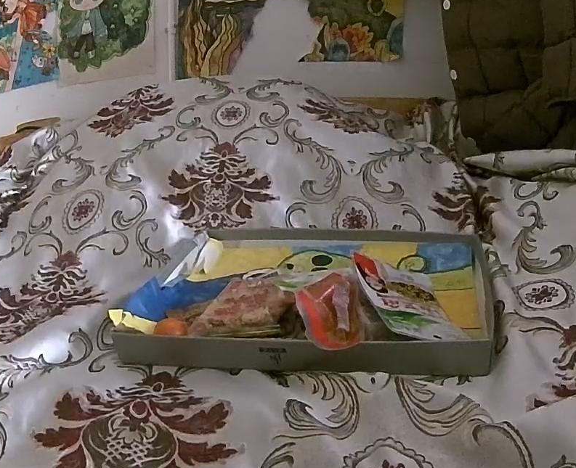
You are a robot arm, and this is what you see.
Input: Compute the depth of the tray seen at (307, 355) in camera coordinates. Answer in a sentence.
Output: The image puts the tray seen at (307, 355) at a depth of 44.2 centimeters.
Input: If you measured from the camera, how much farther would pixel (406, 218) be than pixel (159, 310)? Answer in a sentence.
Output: The depth gap between pixel (159, 310) and the farther pixel (406, 218) is 15.8 centimeters.
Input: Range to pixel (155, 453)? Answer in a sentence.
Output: The camera sees pixel (155, 453) at a depth of 35.9 centimeters.
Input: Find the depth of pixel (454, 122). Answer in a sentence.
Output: Seen from the camera, pixel (454, 122) lies at a depth of 102.6 centimeters.
